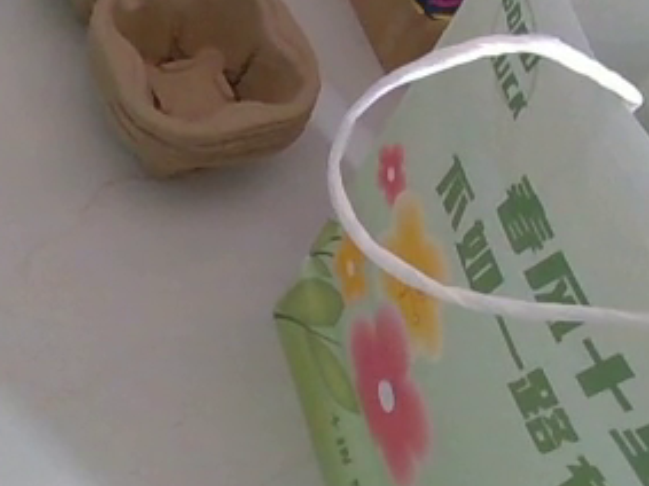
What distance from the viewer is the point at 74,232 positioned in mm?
433

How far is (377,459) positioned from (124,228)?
172 millimetres

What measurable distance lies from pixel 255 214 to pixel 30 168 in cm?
11.8

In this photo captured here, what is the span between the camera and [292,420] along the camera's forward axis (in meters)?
0.42

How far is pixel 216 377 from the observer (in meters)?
0.42

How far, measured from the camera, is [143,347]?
417mm

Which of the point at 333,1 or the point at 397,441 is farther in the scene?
the point at 333,1

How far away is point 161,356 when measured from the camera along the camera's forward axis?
0.42 m

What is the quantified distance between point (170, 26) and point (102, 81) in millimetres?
61

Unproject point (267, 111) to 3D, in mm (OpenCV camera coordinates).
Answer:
(-28, -63, 425)

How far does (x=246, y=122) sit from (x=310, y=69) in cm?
5.2

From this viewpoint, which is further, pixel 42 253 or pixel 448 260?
pixel 42 253

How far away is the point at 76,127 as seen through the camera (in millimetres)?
464

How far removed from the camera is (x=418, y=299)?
0.31 meters

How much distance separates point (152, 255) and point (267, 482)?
0.394 ft

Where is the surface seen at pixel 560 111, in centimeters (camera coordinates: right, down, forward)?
(5.8, -3.3, 22.5)

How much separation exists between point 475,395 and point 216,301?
18.9cm

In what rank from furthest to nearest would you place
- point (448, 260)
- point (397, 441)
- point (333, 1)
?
point (333, 1) → point (397, 441) → point (448, 260)

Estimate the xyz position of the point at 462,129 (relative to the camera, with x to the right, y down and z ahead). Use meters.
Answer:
(0.041, -0.034, 0.271)

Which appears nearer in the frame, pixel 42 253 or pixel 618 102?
pixel 618 102

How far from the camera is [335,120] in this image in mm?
528

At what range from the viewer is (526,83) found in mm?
237

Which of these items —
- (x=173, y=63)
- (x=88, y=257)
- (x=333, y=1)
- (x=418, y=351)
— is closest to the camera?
(x=418, y=351)
